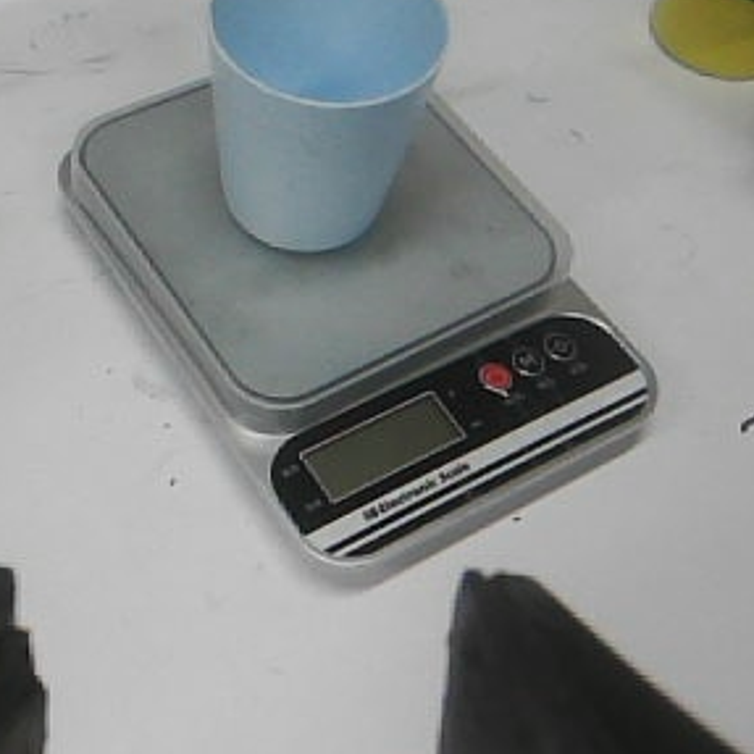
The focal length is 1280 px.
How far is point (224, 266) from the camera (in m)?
0.440
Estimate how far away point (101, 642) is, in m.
0.399
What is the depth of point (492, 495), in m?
0.422
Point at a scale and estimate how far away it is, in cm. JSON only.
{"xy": [405, 382], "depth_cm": 43.6}
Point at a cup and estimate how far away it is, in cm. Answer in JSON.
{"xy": [329, 30], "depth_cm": 43.3}
